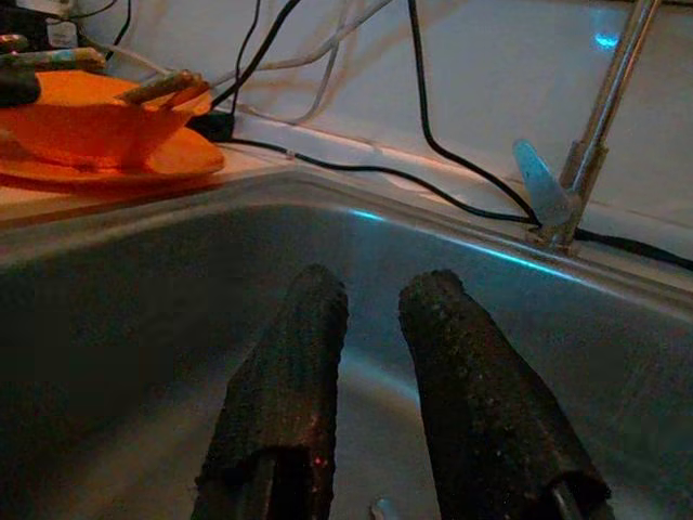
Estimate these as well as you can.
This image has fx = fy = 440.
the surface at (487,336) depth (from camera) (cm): 7.2
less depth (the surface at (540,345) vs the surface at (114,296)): surface at (114,296)
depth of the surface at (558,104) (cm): 37.8
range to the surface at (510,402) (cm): 6.0
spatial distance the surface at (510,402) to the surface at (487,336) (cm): 1.4
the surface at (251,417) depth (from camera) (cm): 6.1
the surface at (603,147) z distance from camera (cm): 33.4
